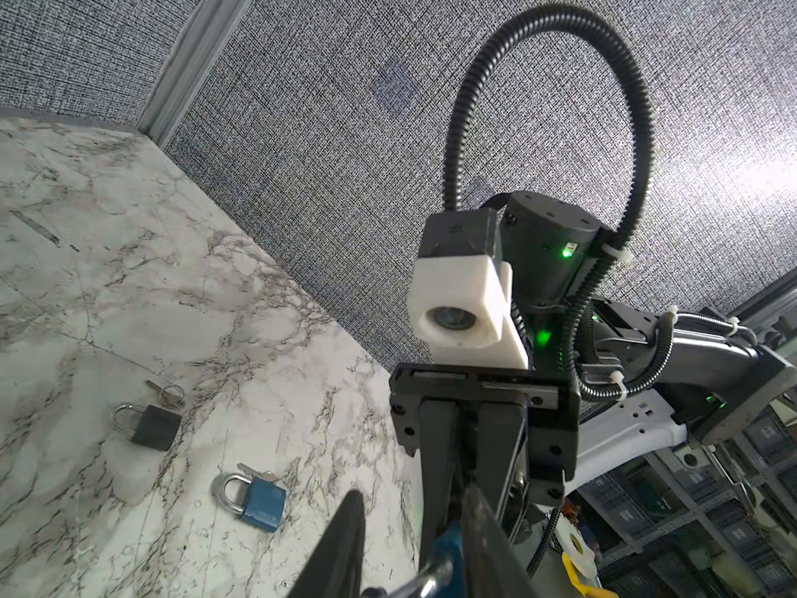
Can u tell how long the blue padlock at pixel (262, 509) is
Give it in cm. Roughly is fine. Approx. 7 cm.
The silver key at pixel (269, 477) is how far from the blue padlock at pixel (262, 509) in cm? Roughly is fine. Approx. 4 cm.
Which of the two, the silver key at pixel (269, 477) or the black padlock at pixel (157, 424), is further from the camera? The silver key.
